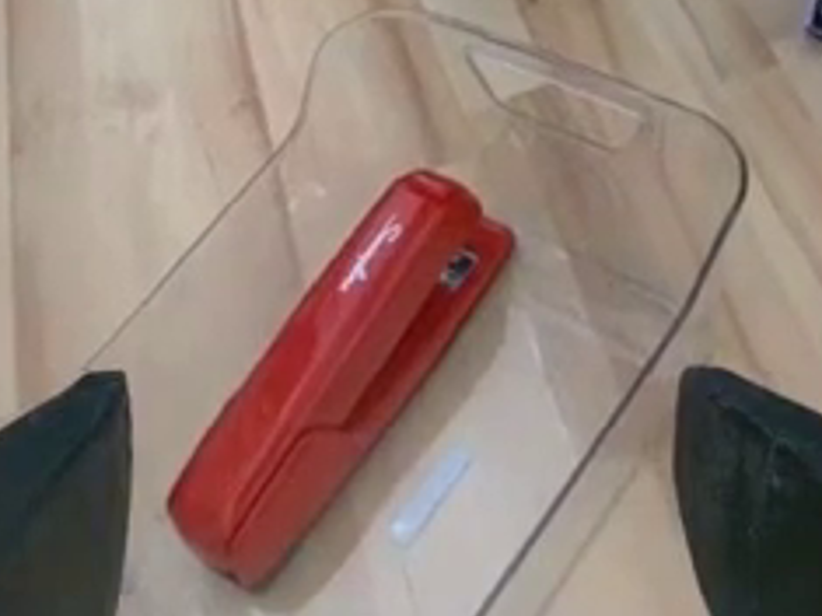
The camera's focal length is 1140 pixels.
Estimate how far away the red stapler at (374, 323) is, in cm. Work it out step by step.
Real size: about 17.0 cm
Edge pixels: (199, 558), (472, 194)
Apparent size = sqrt((472 - 199)^2 + (558 - 194)^2) = 455 px
Distance from the camera = focal length * real size / apparent size = 1140 * 17.0 / 455 = 42.6 cm
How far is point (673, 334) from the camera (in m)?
0.41
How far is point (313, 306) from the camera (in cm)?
42.2
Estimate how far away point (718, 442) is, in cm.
9.6
